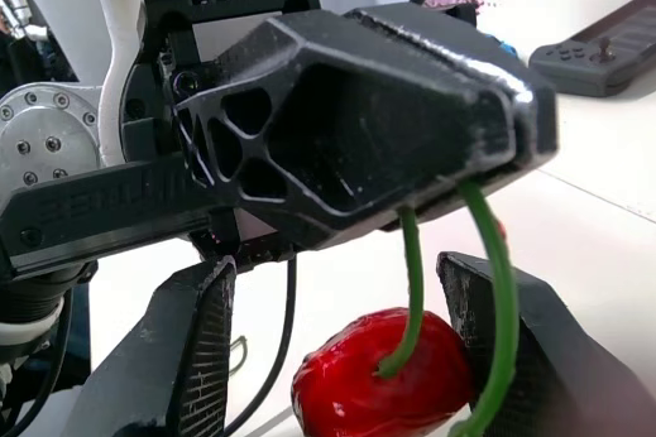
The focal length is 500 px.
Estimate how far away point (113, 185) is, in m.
0.11
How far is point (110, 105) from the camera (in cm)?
12.5
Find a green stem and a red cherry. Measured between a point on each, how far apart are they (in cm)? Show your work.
Green stem: pixel (415, 282), depth ≈ 7.5 cm
Red cherry: pixel (376, 383), depth ≈ 7.6 cm
Offset across the image ≈ 1.7 cm
Depth offset = 7.6 − 7.5 = 0.1 cm
Total distance = √(offset across the image² + depth offset²) = √(1.7² + 0.1²) = 1.7 cm
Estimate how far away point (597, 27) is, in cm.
48.7
